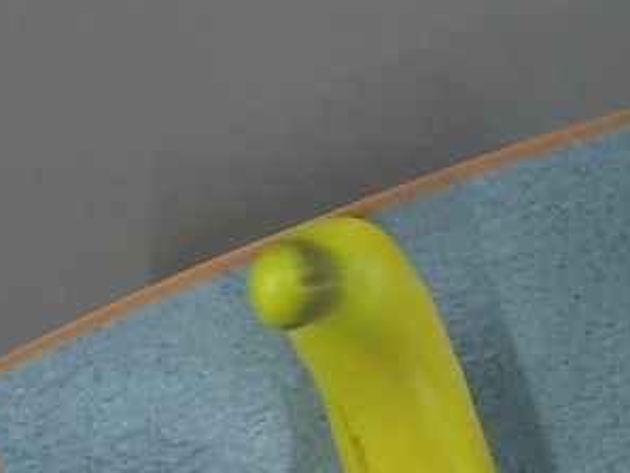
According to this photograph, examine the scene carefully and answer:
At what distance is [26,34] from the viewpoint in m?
0.322

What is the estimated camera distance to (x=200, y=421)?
27.1cm

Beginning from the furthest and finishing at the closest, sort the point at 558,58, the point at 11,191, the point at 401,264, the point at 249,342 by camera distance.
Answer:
the point at 558,58
the point at 11,191
the point at 249,342
the point at 401,264

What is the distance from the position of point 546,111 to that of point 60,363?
0.184 metres

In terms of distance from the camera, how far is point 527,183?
277mm

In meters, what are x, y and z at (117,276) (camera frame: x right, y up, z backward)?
(-0.064, -0.013, -0.322)

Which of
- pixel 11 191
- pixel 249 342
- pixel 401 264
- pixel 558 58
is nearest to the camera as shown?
pixel 401 264

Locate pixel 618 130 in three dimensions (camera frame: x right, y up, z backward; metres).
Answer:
(0.084, 0.030, -0.276)

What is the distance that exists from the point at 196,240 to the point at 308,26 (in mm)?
82

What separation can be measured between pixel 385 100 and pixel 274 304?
0.128 metres

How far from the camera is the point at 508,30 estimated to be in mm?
340

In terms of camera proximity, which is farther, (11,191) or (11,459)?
(11,191)

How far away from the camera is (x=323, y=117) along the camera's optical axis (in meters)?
0.332

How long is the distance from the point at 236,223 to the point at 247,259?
63 millimetres

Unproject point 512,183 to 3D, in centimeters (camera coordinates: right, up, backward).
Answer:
(5.5, 1.5, -27.7)

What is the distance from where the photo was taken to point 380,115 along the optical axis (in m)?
0.334

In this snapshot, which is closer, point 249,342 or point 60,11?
point 249,342

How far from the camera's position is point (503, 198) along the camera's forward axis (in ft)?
0.909

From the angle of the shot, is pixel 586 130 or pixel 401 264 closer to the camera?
pixel 401 264

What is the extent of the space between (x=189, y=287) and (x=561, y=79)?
0.158 meters

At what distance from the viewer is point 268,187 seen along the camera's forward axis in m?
0.328

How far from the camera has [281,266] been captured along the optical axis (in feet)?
0.746

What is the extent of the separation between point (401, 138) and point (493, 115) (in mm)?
33
